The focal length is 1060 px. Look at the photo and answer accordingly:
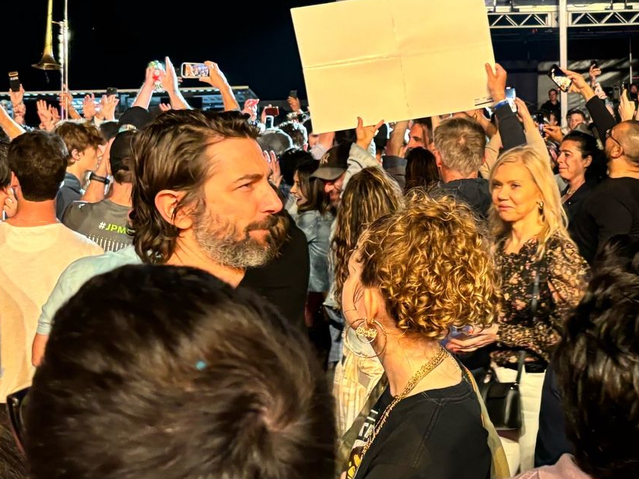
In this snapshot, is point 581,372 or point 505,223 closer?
point 581,372

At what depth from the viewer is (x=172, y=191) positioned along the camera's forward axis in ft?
10.8

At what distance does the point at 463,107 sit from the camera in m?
6.73

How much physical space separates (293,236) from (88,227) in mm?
1228

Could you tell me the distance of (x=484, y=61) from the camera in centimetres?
678

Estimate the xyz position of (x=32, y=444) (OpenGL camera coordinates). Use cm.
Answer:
(-27, -19, -105)

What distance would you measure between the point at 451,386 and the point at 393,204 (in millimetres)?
1784

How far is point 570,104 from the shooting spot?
63.2 ft

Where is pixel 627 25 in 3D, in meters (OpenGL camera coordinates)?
(5.79, 4.03, -19.36)

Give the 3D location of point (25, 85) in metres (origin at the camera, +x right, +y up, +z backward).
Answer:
(-11.40, 6.06, -42.20)

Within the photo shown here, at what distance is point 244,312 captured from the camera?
1075 millimetres

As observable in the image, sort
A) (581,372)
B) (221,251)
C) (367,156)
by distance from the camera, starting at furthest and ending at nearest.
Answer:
(367,156)
(221,251)
(581,372)

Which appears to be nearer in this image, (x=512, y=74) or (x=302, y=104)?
(x=512, y=74)

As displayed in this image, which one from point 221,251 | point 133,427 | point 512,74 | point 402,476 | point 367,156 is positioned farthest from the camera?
point 512,74

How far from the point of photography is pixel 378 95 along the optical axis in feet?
21.9

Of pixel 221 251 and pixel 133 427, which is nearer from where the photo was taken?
pixel 133 427

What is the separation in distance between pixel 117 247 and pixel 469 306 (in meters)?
2.33

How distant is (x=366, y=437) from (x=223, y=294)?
1692mm

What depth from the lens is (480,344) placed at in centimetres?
361

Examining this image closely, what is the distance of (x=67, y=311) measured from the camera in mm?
1094

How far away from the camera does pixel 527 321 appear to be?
13.8 ft

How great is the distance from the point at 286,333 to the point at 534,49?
2370 cm

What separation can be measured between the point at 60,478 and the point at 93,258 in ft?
8.10
